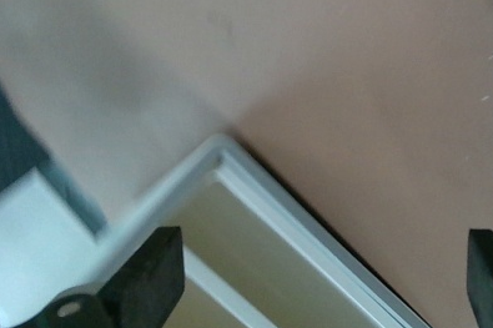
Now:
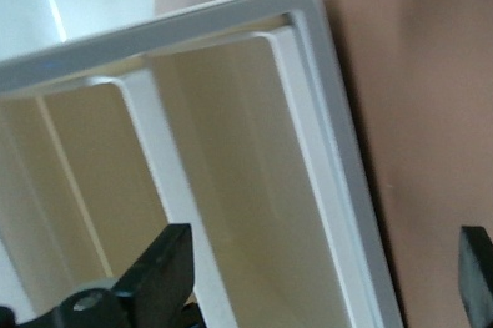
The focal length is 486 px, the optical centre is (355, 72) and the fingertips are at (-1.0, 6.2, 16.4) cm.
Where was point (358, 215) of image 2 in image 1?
[332, 249]
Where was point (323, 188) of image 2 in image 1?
[303, 247]
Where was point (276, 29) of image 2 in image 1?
[218, 168]
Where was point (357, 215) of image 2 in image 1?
[332, 250]
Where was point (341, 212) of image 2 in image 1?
[323, 255]
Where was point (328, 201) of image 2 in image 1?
[311, 252]
